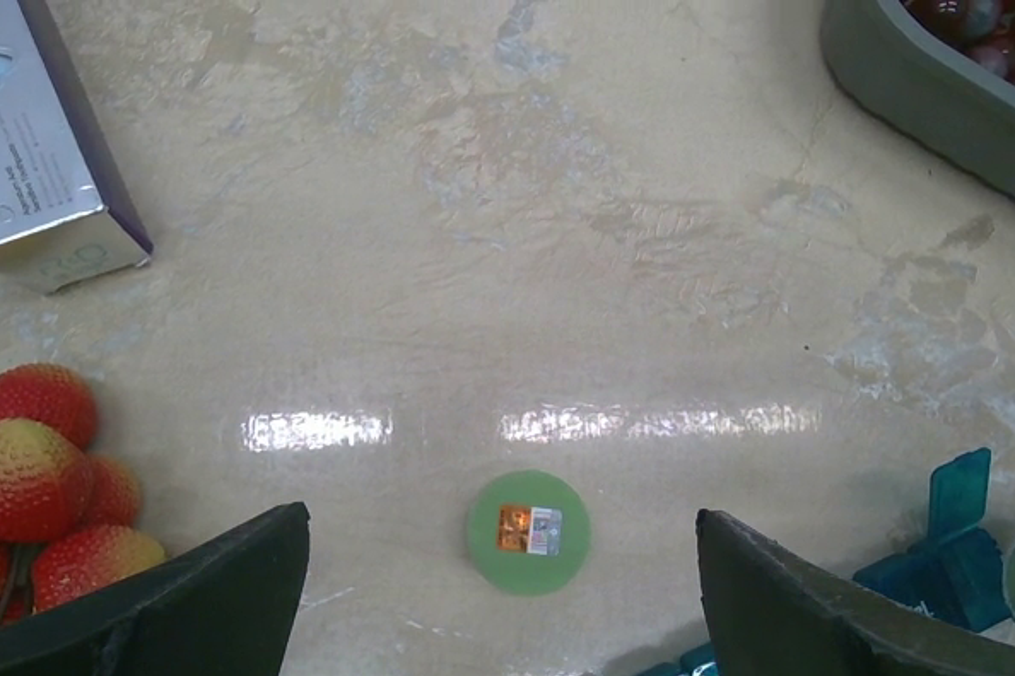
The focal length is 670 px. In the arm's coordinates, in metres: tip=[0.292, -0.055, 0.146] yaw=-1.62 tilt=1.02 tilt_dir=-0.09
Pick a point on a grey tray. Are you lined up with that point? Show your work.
Grey tray: pixel (937, 86)
Going straight down, the gripper lands at: (489, 528)
Error right in the image ≈ 0.182 m
Error up in the image ≈ 0.182 m
Image right, in the arm's axes = (cos(yaw), sin(yaw)) = (cos(-1.62), sin(-1.62)) = (-0.049, -0.999)
Image up, in the arm's axes = (-sin(yaw), cos(yaw)) = (0.999, -0.049)
Move = error right × image right + error up × image up = 0.182 × (-0.049, -0.999) + 0.182 × (0.999, -0.049) = (0.173, -0.191) m
New position = tip + move = (0.292, -0.055) + (0.173, -0.191) = (0.465, -0.246) m
Length of the move = √(0.173² + (-0.191)²) = 0.258 m
Lined up (within 0.02 m)? 0.258 ≥ 0.02, so no
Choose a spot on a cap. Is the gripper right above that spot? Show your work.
Cap: pixel (527, 533)
Going straight down, the gripper lands at: (489, 528)
Error right in the image ≈ 0.015 m
Error up in the image ≈ -0.001 m
Image right, in the arm's axes = (cos(yaw), sin(yaw)) = (cos(-1.62), sin(-1.62)) = (-0.049, -0.999)
Image up, in the arm's axes = (-sin(yaw), cos(yaw)) = (0.999, -0.049)
Move = error right × image right + error up × image up = 0.015 × (-0.049, -0.999) + (-0.001) × (0.999, -0.049) = (-0.002, -0.015) m
New position = tip + move = (0.292, -0.055) + (-0.002, -0.015) = (0.290, -0.070) m
Length of the move = √((-0.002)² + (-0.015)²) = 0.015 m
Lined up (within 0.02 m)? 0.015 < 0.02, so yes
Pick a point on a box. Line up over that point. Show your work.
Box: pixel (40, 154)
Going straight down, the gripper lands at: (489, 528)
Error right in the image ≈ -0.166 m
Error up in the image ≈ 0.132 m
Image right, in the arm's axes = (cos(yaw), sin(yaw)) = (cos(-1.62), sin(-1.62)) = (-0.049, -0.999)
Image up, in the arm's axes = (-sin(yaw), cos(yaw)) = (0.999, -0.049)
Move = error right × image right + error up × image up = -0.166 × (-0.049, -0.999) + 0.132 × (0.999, -0.049) = (0.140, 0.159) m
New position = tip + move = (0.292, -0.055) + (0.140, 0.159) = (0.432, 0.104) m
Length of the move = √(0.140² + 0.159²) = 0.212 m
Lined up before moving (within 0.02 m)? 0.212 ≥ 0.02, so no
